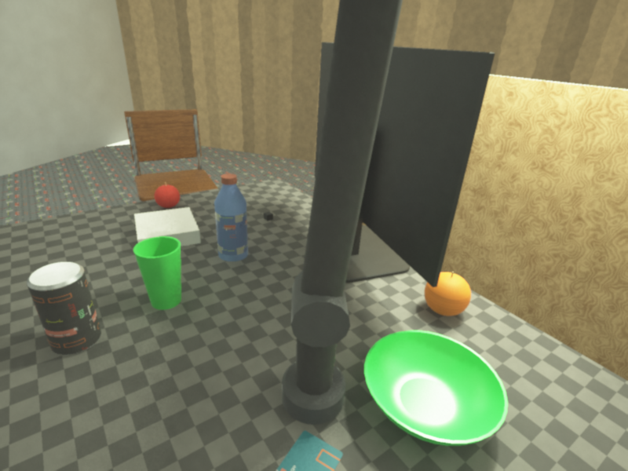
| measured depth of the bottle at (x=231, y=220) | 29.1 inches |
| Euclidean the bowl at (x=435, y=388)–the monitor at (x=414, y=158) | 13.4 inches |
| distance camera to the monitor at (x=414, y=158) | 23.1 inches |
| Euclidean the cup at (x=161, y=270)–the bottle at (x=231, y=220) | 7.4 inches |
| the bowl at (x=435, y=388) observed depth | 20.2 inches |
| closest to lens, the surface at (x=280, y=403) or the cup at (x=161, y=270) | the surface at (x=280, y=403) |
| camera range to the surface at (x=469, y=380) | 20.1 inches |
| d(the surface at (x=303, y=449), the surface at (x=280, y=403)) | 2.7 inches |
